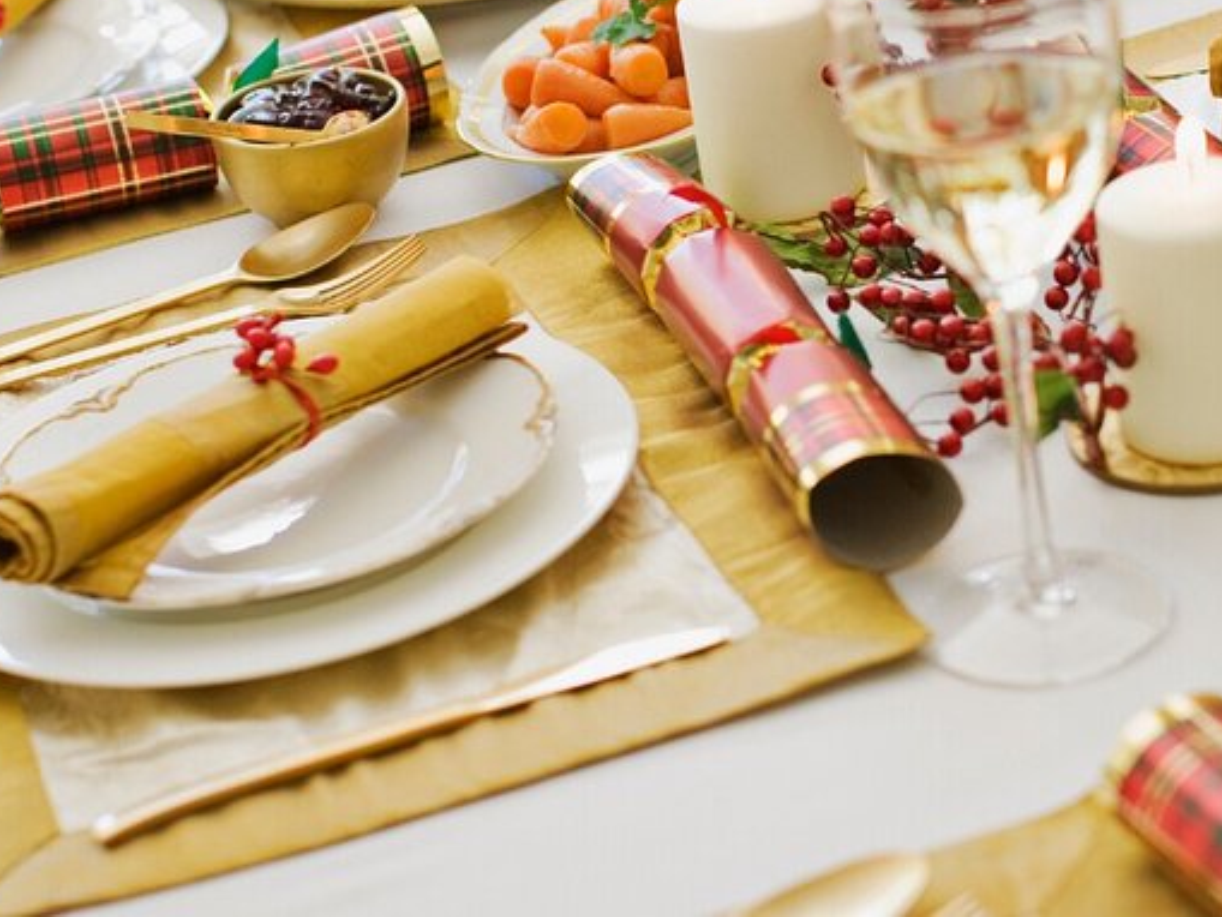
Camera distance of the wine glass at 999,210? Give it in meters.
1.008 m
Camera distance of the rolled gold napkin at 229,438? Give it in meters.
1.170 m
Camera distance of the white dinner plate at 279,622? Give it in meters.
1.128 m
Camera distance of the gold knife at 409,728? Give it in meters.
1.076 m
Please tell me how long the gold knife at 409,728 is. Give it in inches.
8.5 in
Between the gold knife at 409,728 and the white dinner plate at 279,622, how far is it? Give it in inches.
3.0 in
